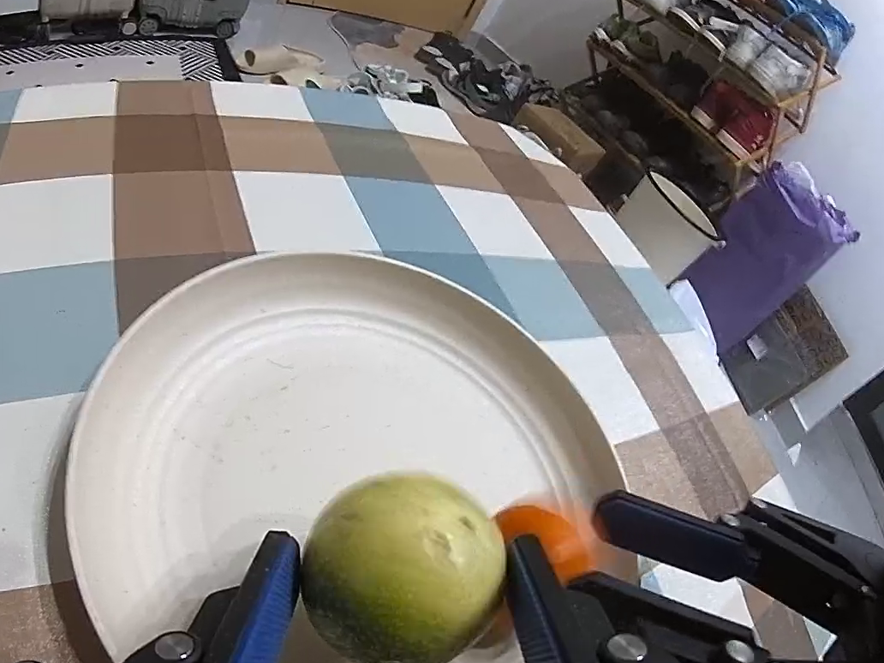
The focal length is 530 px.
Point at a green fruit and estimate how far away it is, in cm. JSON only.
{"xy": [401, 582], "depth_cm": 9.8}
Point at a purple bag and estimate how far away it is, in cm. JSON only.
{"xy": [782, 229], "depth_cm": 96.8}
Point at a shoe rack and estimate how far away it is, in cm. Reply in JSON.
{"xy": [796, 110], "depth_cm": 95.8}
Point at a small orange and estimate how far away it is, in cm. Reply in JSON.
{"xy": [568, 539], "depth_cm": 16.9}
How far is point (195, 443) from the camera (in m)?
0.161
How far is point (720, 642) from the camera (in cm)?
10.5
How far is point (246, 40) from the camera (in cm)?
127.8
